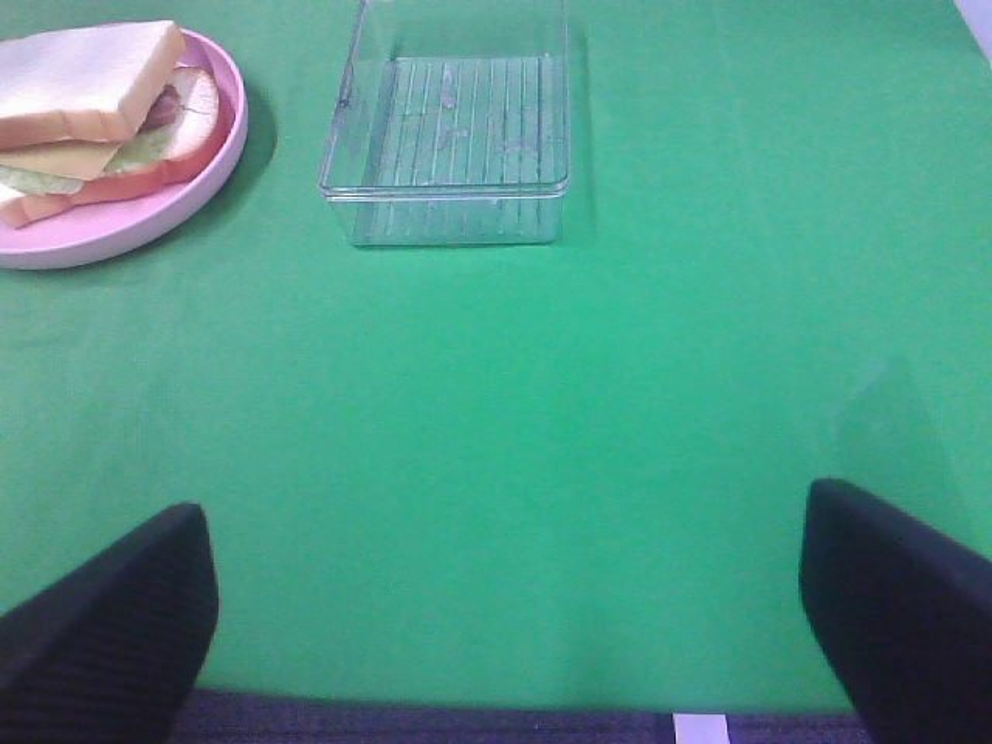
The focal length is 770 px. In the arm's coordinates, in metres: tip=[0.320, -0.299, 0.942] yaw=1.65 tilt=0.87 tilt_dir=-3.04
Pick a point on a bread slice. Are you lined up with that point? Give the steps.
Bread slice: pixel (171, 154)
Where the gripper would land if it went straight down: (491, 684)
Gap right in the picture: about -0.190 m
Gap up in the picture: about 0.290 m
Picture right, in the arm's axes = (cos(yaw), sin(yaw)) = (cos(1.65), sin(1.65)) = (-0.079, 0.997)
Picture up, in the arm's axes = (-sin(yaw), cos(yaw)) = (-0.997, -0.079)
Move = gap right * picture right + gap up * picture up = -0.190 * (-0.079, 0.997) + 0.290 * (-0.997, -0.079) = (-0.274, -0.212) m
Target = tip + move = (0.320, -0.299) + (-0.274, -0.212) = (0.046, -0.511) m
Distance to move = sqrt((-0.274)^2 + (-0.212)^2) = 0.346 m
Lined up (within 0.02 m)? 0.346 >= 0.02, so no
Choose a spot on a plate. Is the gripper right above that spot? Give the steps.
Plate: pixel (87, 233)
Where the gripper would land if it went straight down: (491, 684)
Gap right in the picture: about -0.234 m
Gap up in the picture: about 0.244 m
Picture right, in the arm's axes = (cos(yaw), sin(yaw)) = (cos(1.65), sin(1.65)) = (-0.079, 0.997)
Picture up, in the arm's axes = (-sin(yaw), cos(yaw)) = (-0.997, -0.079)
Move = gap right * picture right + gap up * picture up = -0.234 * (-0.079, 0.997) + 0.244 * (-0.997, -0.079) = (-0.225, -0.253) m
Target = tip + move = (0.320, -0.299) + (-0.225, -0.253) = (0.095, -0.552) m
Distance to move = sqrt((-0.225)^2 + (-0.253)^2) = 0.339 m
Lined up (within 0.02 m)? 0.339 >= 0.02, so no
